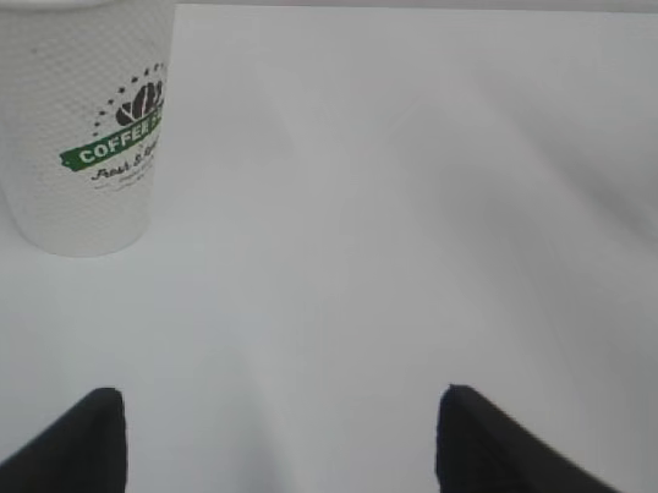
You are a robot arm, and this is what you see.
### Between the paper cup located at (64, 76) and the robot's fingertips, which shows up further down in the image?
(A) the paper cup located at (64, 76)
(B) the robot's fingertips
(B)

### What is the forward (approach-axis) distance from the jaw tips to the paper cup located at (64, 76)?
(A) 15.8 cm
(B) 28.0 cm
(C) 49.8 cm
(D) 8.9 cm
(D)

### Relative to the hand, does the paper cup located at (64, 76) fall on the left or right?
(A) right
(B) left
(B)

